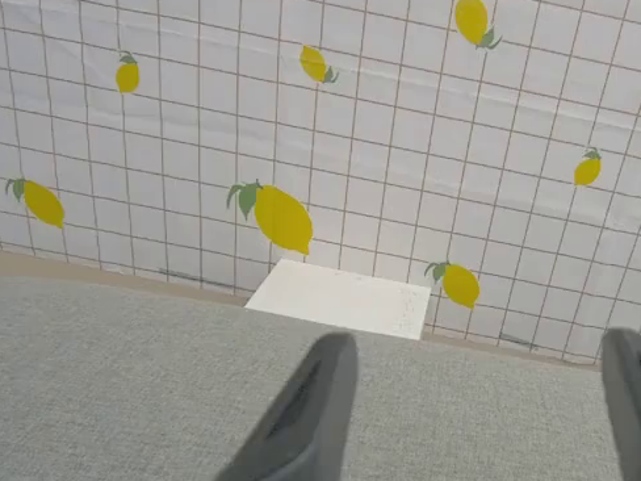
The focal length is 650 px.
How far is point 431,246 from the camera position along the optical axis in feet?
2.894

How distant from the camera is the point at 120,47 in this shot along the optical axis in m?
0.879

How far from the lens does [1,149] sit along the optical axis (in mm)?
983

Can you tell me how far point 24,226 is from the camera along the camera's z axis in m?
1.032

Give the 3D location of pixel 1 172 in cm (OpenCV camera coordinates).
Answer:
(-43.4, -9.1, 100.0)

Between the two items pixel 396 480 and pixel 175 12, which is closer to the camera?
pixel 396 480

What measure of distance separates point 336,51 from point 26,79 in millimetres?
408

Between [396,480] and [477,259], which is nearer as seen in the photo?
[396,480]

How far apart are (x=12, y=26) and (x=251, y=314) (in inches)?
25.67

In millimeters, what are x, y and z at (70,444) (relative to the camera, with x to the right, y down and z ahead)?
(-106, 88, 293)

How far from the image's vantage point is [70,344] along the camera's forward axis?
14.55 inches

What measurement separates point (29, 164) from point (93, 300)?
0.626 metres

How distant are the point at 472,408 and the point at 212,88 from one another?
64.3 cm

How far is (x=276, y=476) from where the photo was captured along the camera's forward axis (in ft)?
0.254

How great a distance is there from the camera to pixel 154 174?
943 mm

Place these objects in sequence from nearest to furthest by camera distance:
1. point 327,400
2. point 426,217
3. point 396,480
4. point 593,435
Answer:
point 327,400 < point 396,480 < point 593,435 < point 426,217

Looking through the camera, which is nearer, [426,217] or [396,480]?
[396,480]

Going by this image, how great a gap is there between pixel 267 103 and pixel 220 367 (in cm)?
56.2

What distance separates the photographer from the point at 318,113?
0.849 meters

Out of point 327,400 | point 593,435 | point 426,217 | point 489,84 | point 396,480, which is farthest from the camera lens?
point 426,217

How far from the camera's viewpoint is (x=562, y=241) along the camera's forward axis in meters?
0.830

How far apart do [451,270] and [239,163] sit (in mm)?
318

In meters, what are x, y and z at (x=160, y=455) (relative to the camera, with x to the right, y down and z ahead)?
(-0.068, 0.093, 0.287)
